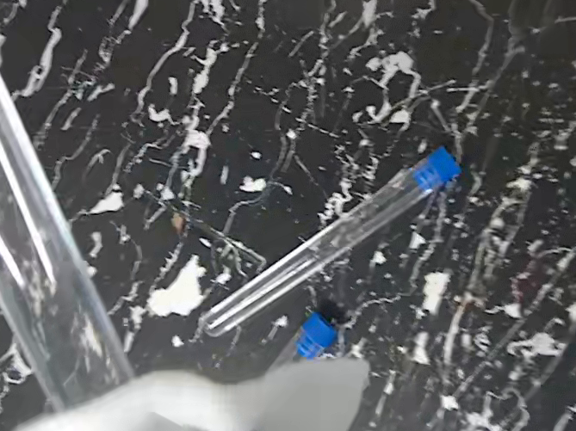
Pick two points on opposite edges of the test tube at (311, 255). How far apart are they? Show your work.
True span ~ 16.5 cm
Edge pixels: (203, 331), (453, 157)
Apparent span = sqrt((453 - 203)**2 + (331 - 157)**2) = 305 px
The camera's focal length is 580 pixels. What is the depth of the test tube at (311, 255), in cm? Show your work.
Distance from the camera = focal length * true span / apparent span = 580 * 16.5 / 305 = 31.4 cm
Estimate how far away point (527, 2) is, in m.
0.316
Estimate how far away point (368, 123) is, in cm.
33.0
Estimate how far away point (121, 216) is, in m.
0.369
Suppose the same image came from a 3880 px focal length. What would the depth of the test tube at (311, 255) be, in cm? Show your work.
Distance from the camera = focal length * true span / apparent span = 3880 * 16.5 / 305 = 209.9 cm
